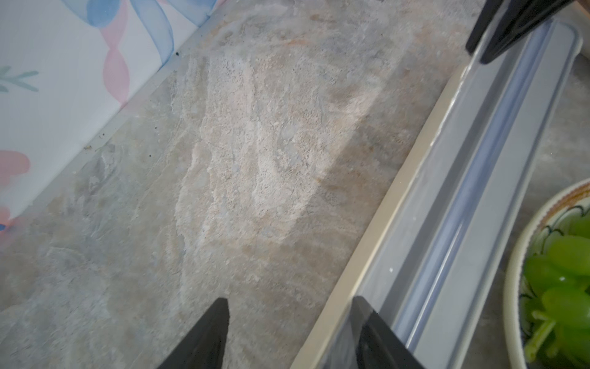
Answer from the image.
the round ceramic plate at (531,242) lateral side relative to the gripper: right
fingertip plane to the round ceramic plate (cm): 3.5
